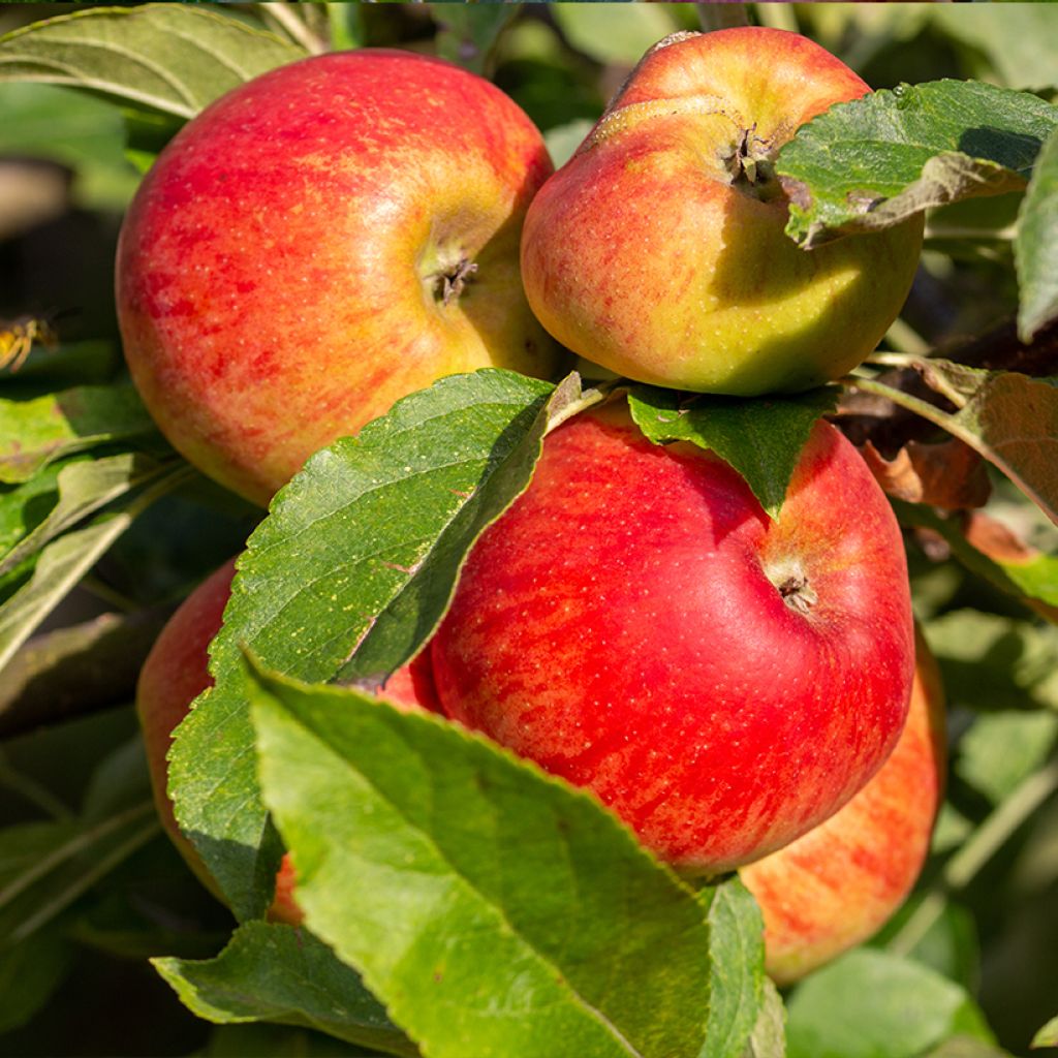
Compute the depth of the green leaf at (352,585) in camera coordinates. Use inches. Answer: ~12.0 in
